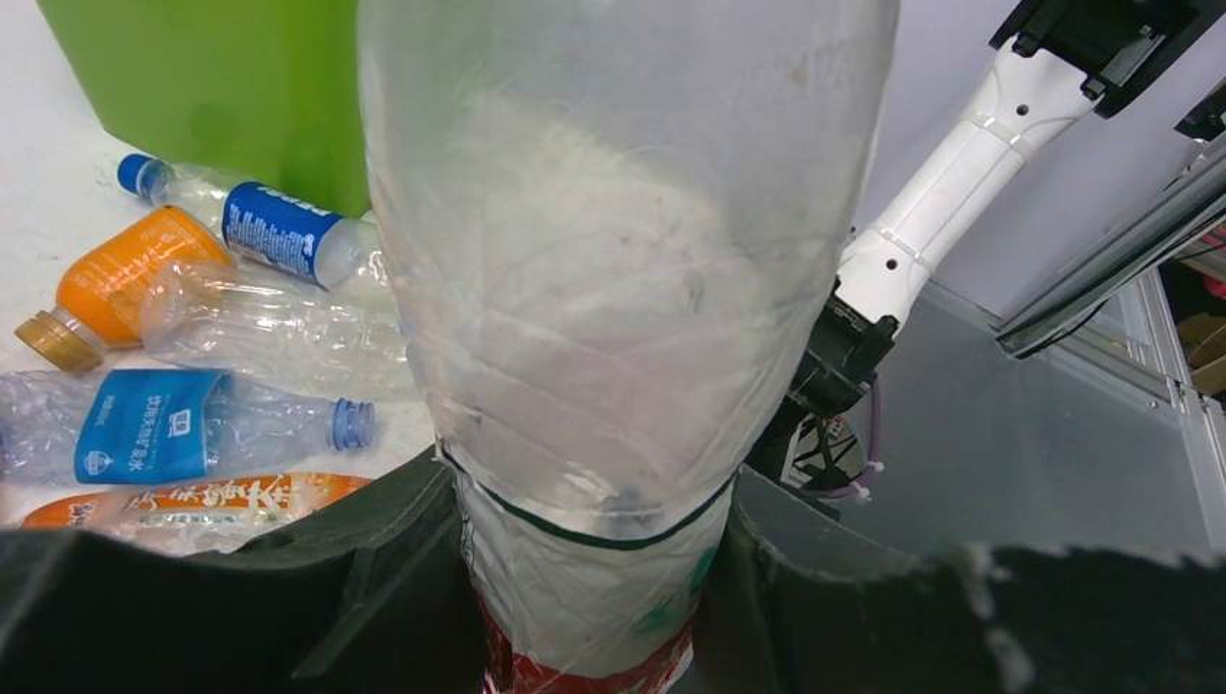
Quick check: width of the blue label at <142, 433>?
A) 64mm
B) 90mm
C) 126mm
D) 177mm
A)
